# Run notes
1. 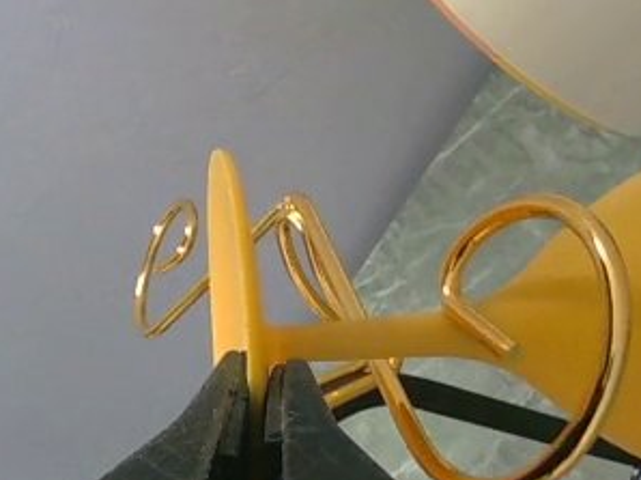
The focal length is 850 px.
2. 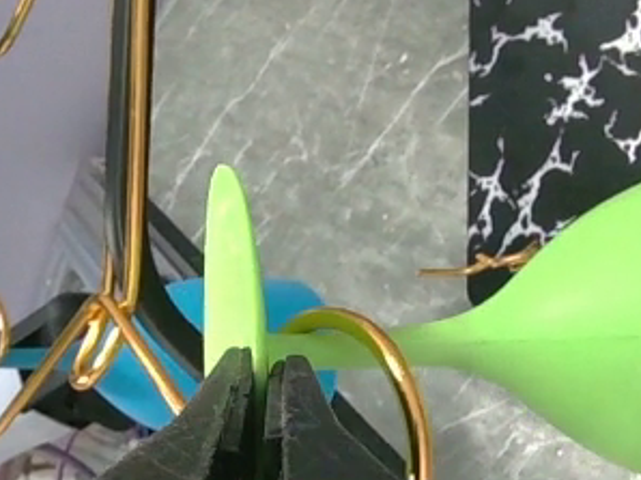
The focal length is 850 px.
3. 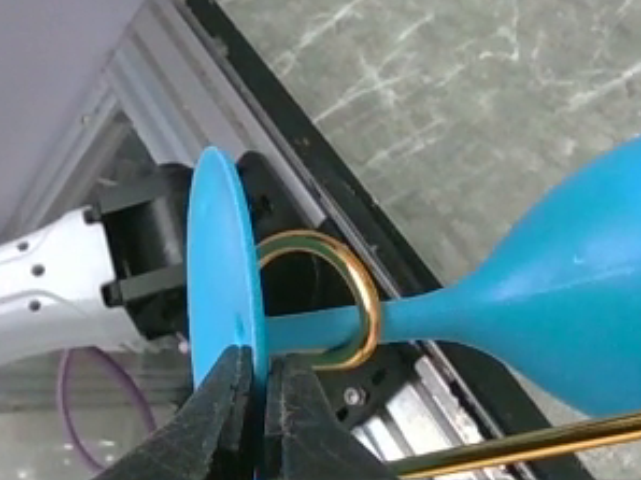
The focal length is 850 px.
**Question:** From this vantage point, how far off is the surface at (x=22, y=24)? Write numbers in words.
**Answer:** Twenty-six inches.

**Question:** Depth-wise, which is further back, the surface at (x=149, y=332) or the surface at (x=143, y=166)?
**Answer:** The surface at (x=143, y=166).

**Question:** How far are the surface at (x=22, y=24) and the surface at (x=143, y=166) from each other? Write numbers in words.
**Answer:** Six inches.

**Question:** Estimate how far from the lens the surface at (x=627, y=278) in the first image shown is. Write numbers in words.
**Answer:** Six inches.

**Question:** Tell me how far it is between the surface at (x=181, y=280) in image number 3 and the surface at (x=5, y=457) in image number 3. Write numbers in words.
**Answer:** Nineteen inches.

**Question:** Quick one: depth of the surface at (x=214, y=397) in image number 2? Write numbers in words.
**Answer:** Five inches.

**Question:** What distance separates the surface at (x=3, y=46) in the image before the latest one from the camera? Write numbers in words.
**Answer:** Thirteen inches.

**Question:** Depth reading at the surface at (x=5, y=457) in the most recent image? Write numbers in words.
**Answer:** Thirty-one inches.

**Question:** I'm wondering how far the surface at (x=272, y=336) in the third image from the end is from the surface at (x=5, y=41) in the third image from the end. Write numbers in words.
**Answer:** Twenty inches.

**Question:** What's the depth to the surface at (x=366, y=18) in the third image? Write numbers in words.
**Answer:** Twenty-one inches.

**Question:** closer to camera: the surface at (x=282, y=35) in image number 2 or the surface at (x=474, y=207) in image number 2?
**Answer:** The surface at (x=474, y=207) in image number 2.

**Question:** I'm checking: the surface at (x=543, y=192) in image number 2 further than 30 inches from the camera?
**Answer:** No.

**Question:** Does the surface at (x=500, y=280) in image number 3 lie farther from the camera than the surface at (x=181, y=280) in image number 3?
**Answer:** No.

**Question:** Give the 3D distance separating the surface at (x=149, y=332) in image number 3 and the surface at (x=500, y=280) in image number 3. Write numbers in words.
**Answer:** Eleven inches.

